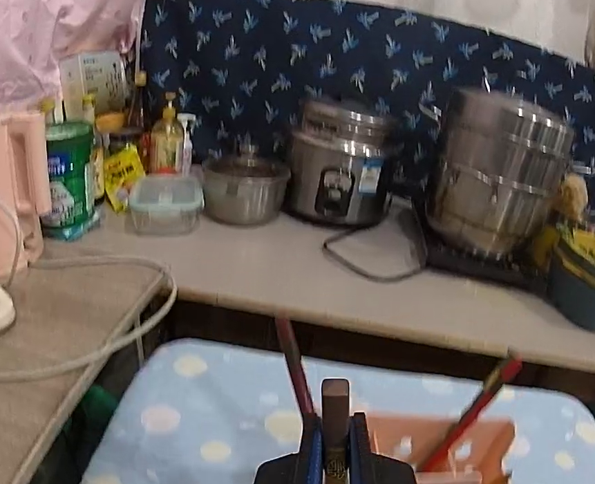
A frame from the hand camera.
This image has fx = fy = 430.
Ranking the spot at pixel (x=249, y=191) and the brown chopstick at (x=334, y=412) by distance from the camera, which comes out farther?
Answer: spot at pixel (x=249, y=191)
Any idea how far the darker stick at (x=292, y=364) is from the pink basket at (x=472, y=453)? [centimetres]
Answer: 20.8
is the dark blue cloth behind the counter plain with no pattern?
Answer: no, it has a lighter blue and white pattern on it.
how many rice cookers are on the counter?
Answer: there is one rice cooker on the counter.
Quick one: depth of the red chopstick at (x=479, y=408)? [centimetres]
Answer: 30.6
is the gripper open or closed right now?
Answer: the gripper looks closed, with its jaws around a dark brown stick-like object.
